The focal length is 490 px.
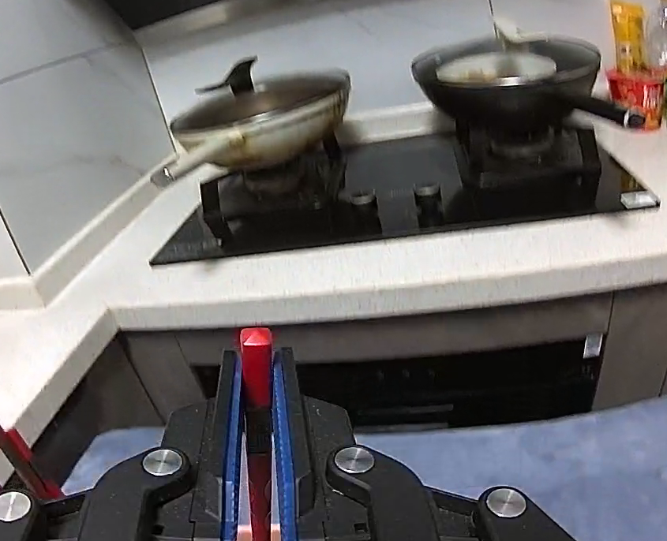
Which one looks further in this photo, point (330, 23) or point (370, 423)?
point (330, 23)

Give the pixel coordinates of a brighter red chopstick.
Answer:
(256, 474)

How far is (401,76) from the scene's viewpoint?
0.989m

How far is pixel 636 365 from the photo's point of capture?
0.592 m

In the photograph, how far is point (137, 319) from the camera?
645mm

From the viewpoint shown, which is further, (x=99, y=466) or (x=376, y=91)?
(x=376, y=91)

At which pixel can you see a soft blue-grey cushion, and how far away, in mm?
(612,505), 316 mm

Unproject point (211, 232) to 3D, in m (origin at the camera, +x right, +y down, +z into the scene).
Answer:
(-0.198, -0.062, 0.776)

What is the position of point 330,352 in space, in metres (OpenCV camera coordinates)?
(-0.003, 0.107, 0.636)

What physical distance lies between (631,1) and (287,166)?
2.802 feet

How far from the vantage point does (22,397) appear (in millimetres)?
485

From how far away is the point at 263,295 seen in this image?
1.954ft

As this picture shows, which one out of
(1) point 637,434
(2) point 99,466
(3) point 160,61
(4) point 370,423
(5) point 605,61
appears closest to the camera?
(1) point 637,434

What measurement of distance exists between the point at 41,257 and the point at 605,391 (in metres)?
0.891

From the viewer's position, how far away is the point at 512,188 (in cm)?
69.4

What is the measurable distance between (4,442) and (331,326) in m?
0.438

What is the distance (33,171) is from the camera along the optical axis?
26.50 inches

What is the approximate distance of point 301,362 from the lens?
0.654 metres

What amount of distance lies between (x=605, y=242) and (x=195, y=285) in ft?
1.764
